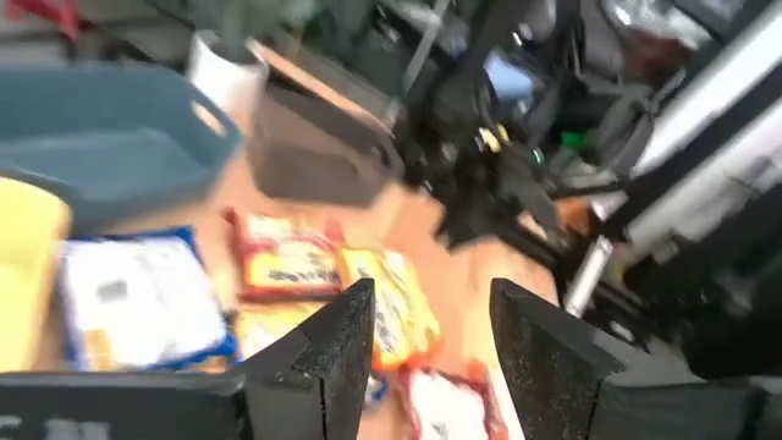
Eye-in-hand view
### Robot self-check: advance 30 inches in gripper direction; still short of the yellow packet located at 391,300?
nope

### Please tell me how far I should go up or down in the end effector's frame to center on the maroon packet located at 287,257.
down by 4.4 inches

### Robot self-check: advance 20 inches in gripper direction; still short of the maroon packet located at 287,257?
nope

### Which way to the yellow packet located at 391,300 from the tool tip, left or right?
left

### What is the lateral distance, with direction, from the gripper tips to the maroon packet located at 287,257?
left by 4.7 inches

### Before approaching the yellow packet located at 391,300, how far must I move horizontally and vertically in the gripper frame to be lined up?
left by 0.6 inches, down by 6.5 inches

